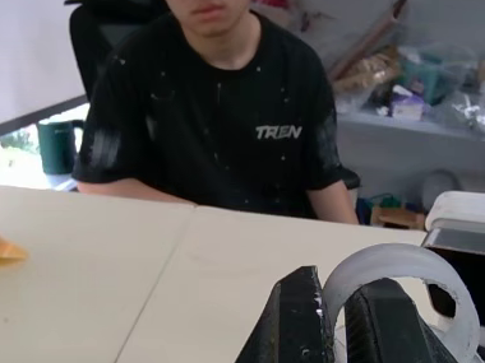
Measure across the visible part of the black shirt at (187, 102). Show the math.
Physical size ≈ 44.9 cm
Edge pixels: (97, 85), (334, 130)
Size in pixels = √((334 − 97)² + (130 − 85)²) = 241 px
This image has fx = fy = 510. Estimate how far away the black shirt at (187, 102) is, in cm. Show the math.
Depth = focal length × physical size ÷ size in pixels = 510 × 44.9 ÷ 241 = 95.0 cm
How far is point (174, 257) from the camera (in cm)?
57.4
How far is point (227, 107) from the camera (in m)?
0.91
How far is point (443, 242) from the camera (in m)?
0.17
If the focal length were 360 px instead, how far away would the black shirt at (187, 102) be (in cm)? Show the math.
Depth = focal length × physical size ÷ size in pixels = 360 × 44.9 ÷ 241 = 67.1 cm
